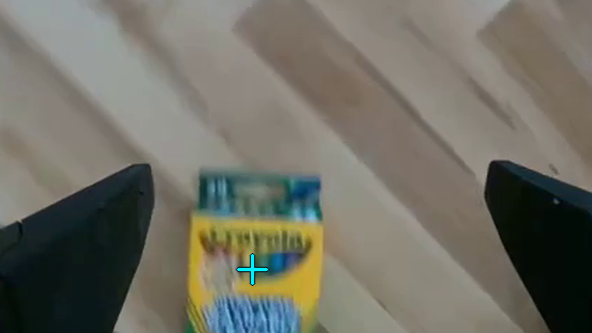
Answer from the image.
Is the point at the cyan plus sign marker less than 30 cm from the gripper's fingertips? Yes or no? yes
